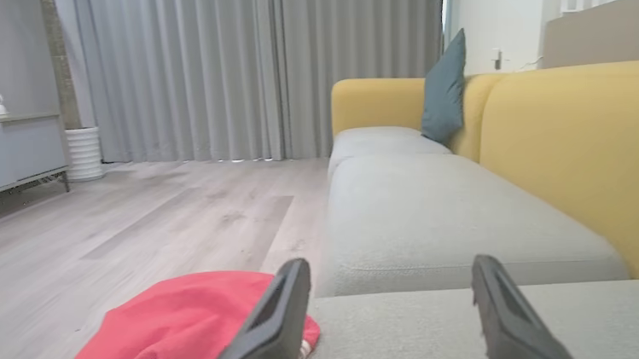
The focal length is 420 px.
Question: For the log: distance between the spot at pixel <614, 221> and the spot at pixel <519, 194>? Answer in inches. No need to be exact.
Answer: 11 in

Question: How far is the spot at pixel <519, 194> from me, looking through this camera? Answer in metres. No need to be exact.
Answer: 1.00 m

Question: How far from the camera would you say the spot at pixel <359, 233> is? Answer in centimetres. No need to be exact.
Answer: 79 cm

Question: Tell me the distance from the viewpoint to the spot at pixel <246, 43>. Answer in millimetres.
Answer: 3777 mm

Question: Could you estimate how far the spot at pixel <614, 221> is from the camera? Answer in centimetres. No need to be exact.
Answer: 75 cm

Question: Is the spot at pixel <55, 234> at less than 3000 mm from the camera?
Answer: yes

